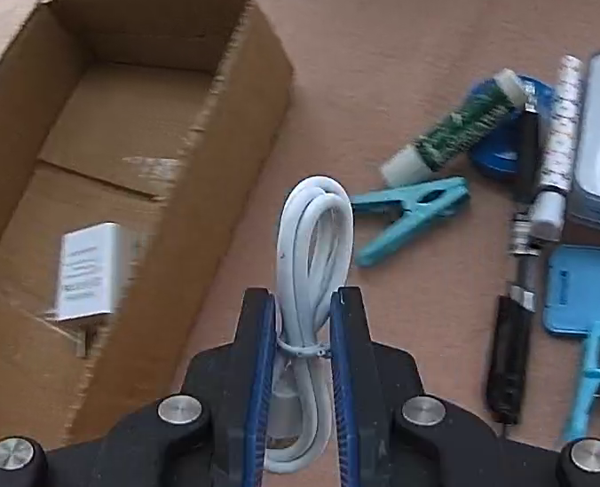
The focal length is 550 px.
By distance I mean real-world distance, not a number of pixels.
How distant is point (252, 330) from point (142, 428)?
0.032 meters

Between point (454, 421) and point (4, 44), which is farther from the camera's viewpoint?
point (4, 44)

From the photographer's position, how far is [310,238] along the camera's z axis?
4.63 inches

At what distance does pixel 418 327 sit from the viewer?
21.7 cm

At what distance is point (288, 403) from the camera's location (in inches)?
4.86

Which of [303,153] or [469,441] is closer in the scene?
[469,441]

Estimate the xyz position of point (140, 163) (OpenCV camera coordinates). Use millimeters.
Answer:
(-87, -42, 287)

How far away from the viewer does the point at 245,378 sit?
0.301 feet

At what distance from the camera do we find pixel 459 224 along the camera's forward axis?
8.91 inches

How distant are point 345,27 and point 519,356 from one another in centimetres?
19.7

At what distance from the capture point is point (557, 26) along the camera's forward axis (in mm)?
243

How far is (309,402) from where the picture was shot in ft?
0.402

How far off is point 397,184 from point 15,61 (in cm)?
23.7

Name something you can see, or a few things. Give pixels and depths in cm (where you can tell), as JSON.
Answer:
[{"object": "green-labelled tube", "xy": [453, 129], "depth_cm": 21.2}, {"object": "dark pen", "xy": [511, 345], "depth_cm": 19.1}, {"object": "bundled white cable", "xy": [312, 256]}]

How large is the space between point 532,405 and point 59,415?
0.703ft

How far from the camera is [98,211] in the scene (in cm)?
28.8

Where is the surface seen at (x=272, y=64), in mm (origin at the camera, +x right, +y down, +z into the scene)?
(-13, -83, 246)

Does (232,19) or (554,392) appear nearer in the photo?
(554,392)
